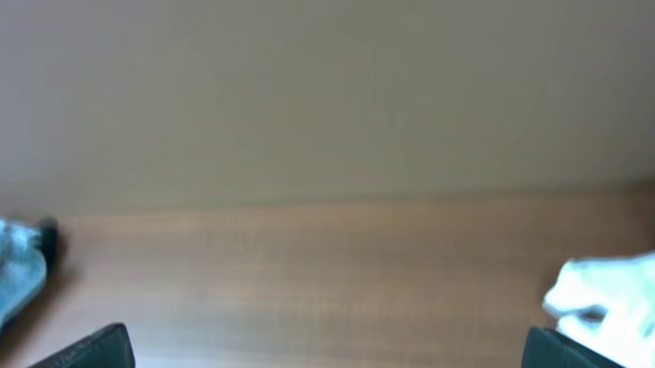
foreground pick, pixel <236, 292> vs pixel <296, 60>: pixel <296, 60>
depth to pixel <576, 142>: 46.0 centimeters
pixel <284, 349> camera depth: 43.5 centimeters
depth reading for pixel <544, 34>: 38.0 centimeters
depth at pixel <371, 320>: 43.6 centimeters
